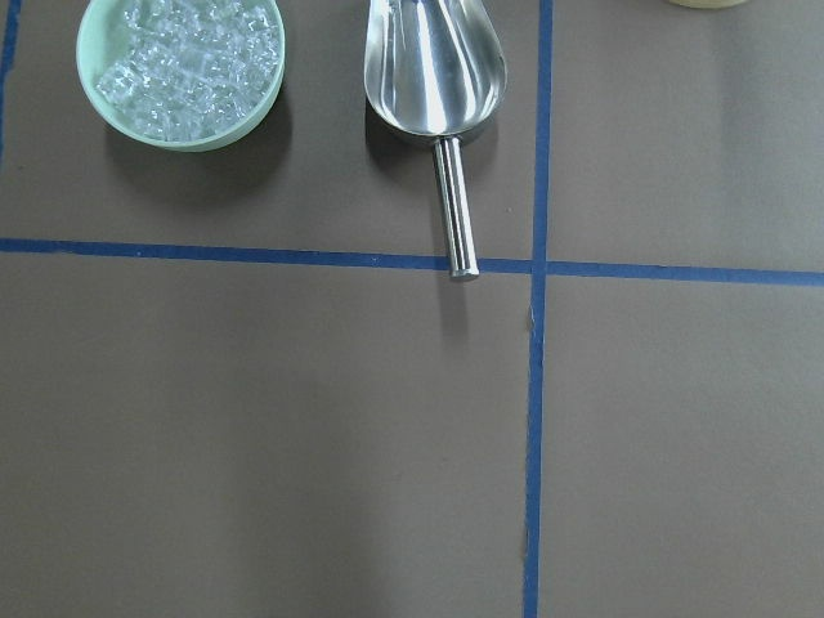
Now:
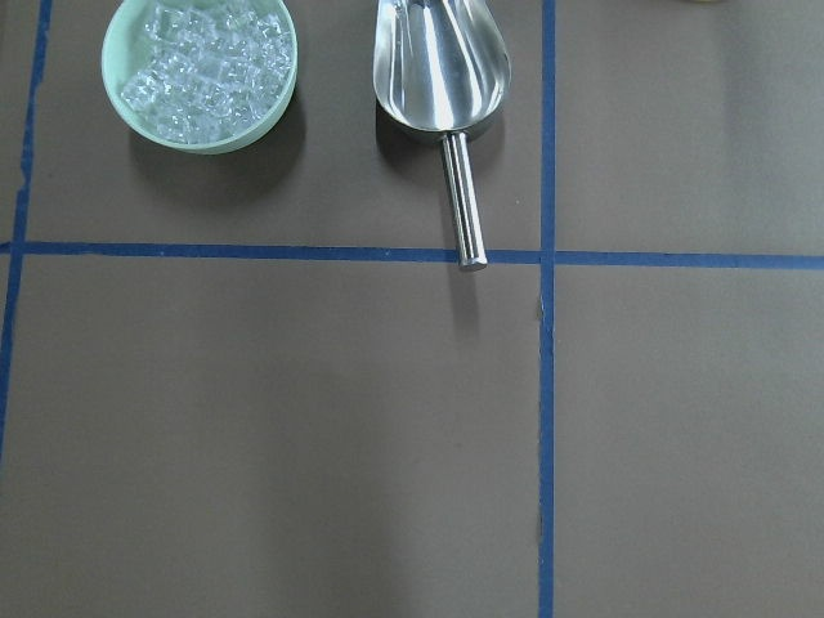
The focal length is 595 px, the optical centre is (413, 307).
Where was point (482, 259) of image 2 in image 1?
[473, 270]
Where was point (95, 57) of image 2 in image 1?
[70, 45]
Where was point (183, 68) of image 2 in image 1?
[164, 60]
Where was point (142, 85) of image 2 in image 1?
[119, 77]
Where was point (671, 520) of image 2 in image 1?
[657, 537]
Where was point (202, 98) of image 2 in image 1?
[184, 92]
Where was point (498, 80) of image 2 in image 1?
[493, 83]
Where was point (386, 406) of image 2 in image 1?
[371, 417]
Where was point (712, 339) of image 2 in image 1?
[703, 354]
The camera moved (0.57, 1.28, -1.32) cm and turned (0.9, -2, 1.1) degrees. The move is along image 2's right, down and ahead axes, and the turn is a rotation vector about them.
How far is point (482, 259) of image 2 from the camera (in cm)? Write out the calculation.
Match in image 1: (473, 270)
Lens distortion: small
Without the rotation = (473, 270) rotated by (-0.9, 2, -1.1) degrees = (493, 278)
Parallax in y = 278 - 259 = 19 px
Pixels from centre = 278 - 307 = -29 px
Depth = (focal length * move down - pixels from centre * move ahead) / parallax = (595 * 1.28 - (-29) * (-1.32)) / 19 = (761.6 - 38.28) / 19 = 723.32 / 19 = 38.1 cm
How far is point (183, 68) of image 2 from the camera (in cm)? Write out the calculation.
Match in image 1: (164, 60)
Lens distortion: small
Without the rotation = (164, 60) rotated by (-0.9, 2, -1.1) degrees = (185, 79)
Parallax in y = 79 - 68 = 11 px
Pixels from centre = 79 - 307 = -228 px
Depth = (focal length * move down - pixels from centre * move ahead) / parallax = (595 * 1.28 - (-228) * (-1.32)) / 11 = (761.6 - 300.96) / 11 = 460.64 / 11 = 41.9 cm
